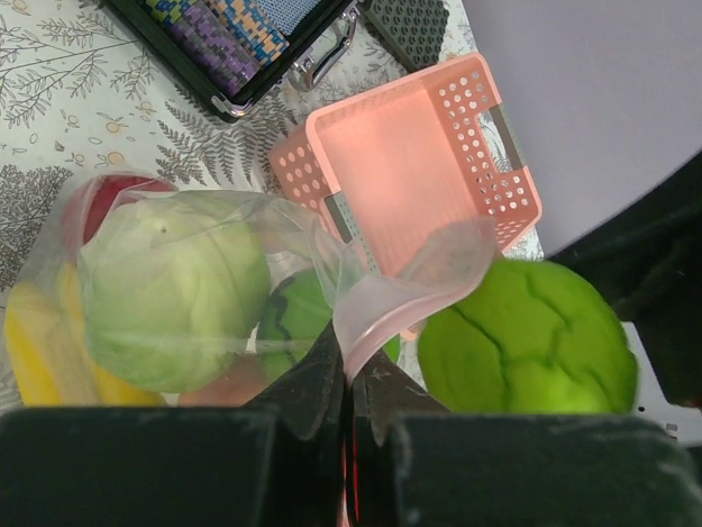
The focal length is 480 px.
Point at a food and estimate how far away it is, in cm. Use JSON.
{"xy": [523, 348], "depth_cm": 13.9}
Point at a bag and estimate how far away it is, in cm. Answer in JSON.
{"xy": [180, 292], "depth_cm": 20.7}
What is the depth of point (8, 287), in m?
0.31
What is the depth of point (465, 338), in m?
0.15
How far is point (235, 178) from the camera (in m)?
0.42
